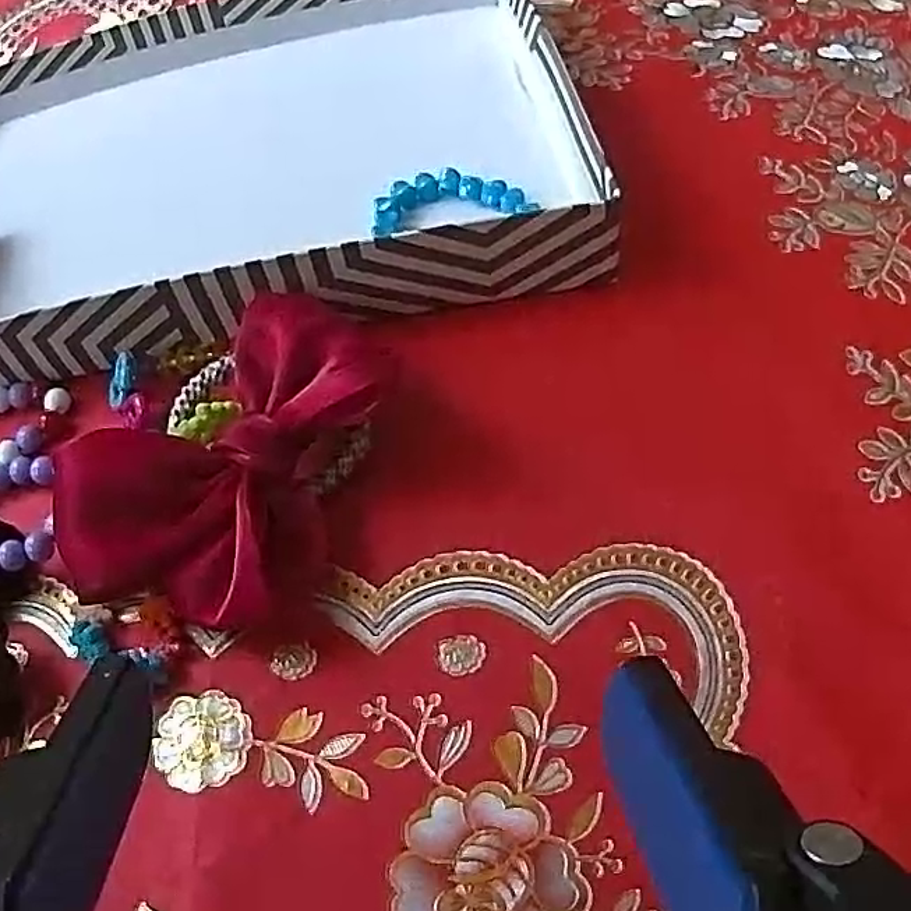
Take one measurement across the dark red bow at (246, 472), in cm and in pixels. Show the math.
Physical size: about 10.5 cm
Opposite edges: (87, 595), (387, 364)
Size in pixels = sqrt((387 - 87)^2 + (595 - 364)^2) = 379 px
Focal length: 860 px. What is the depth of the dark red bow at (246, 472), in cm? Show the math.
Depth = focal length * physical size / size in pixels = 860 * 10.5 / 379 = 23.8 cm
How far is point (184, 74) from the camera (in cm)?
42.1
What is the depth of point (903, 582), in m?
0.198
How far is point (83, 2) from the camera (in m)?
0.470
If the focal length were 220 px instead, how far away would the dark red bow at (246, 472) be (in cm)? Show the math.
Depth = focal length * physical size / size in pixels = 220 * 10.5 / 379 = 6.1 cm
